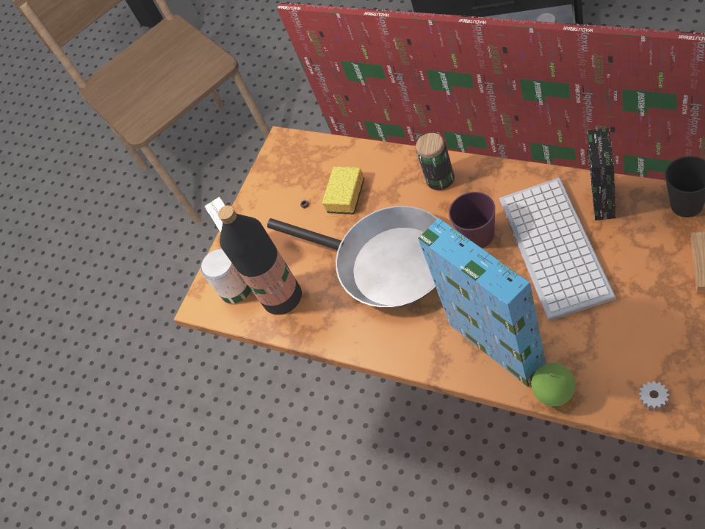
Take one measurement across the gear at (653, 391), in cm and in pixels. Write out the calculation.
True size ≈ 5.2 cm
Edges: (653, 381), (653, 411)
Size in the image = 411 - 381 = 30 px
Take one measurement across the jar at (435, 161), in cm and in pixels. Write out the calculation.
True size ≈ 6.0 cm
Edges: (421, 166), (448, 157)
Size in the image = √((448 - 421)² + (166 - 157)²) = 28 px
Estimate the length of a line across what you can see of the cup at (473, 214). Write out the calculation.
True size ≈ 10.0 cm
Edges: (454, 200), (493, 228)
Size in the image = √((493 - 454)² + (228 - 200)²) = 48 px
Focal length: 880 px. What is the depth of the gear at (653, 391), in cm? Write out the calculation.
Distance = focal length × true size / size in the image = 880 × 5.2 / 30 = 152.5 cm
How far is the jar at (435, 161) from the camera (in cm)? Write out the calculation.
Distance = focal length × true size / size in the image = 880 × 6.0 / 28 = 188.6 cm
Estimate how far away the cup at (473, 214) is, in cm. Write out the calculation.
Distance = focal length × true size / size in the image = 880 × 10.0 / 48 = 183.3 cm
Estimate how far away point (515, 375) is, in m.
1.604
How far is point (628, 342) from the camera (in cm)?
159.2
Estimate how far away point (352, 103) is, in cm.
227.0
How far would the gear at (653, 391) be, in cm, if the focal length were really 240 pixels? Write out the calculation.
Distance = focal length × true size / size in the image = 240 × 5.2 / 30 = 41.6 cm
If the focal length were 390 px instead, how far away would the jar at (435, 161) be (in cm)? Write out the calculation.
Distance = focal length × true size / size in the image = 390 × 6.0 / 28 = 83.6 cm
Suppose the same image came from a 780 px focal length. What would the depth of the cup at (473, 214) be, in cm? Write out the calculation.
Distance = focal length × true size / size in the image = 780 × 10.0 / 48 = 162.5 cm
